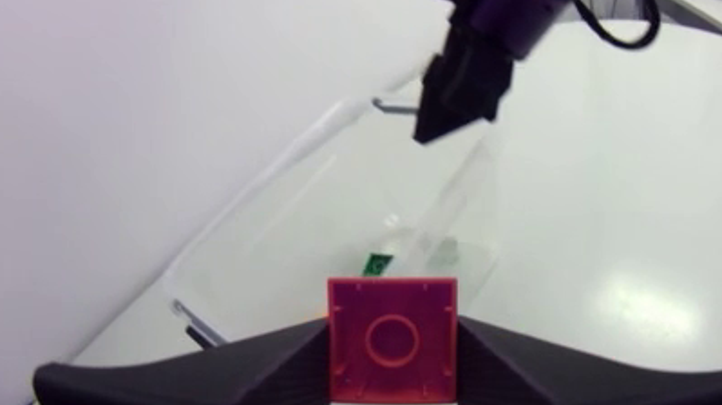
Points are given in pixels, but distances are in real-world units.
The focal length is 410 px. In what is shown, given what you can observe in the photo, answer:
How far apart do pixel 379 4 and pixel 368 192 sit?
17.78 inches

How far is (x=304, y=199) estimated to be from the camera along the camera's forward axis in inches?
15.72

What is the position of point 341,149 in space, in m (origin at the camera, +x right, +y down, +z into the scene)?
(-0.021, -0.055, 0.424)

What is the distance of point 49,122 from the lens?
442 mm

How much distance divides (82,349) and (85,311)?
3.13 inches

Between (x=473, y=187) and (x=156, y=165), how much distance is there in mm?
494

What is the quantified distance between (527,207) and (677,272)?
0.196m

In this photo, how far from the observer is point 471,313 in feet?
1.268

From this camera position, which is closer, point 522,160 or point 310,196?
point 310,196

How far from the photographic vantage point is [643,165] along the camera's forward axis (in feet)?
1.440

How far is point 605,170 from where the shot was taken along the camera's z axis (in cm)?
45.7

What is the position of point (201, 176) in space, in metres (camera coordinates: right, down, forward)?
(-0.259, -0.044, 0.632)

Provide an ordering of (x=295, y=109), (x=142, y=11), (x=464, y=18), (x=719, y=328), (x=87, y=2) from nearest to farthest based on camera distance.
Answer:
(x=464, y=18) < (x=719, y=328) < (x=87, y=2) < (x=142, y=11) < (x=295, y=109)

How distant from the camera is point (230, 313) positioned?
13.67 inches

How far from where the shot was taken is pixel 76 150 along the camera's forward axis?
19.06 inches

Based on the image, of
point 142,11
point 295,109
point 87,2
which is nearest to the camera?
point 87,2

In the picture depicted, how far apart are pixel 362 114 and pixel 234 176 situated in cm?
32.8

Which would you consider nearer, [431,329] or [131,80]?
[431,329]

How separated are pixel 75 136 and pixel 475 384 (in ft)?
1.973

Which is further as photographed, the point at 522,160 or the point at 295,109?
the point at 295,109

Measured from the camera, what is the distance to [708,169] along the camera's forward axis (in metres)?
0.389

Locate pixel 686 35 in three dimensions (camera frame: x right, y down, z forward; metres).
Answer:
(0.708, -0.383, 0.638)

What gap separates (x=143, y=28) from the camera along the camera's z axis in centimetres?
48.8
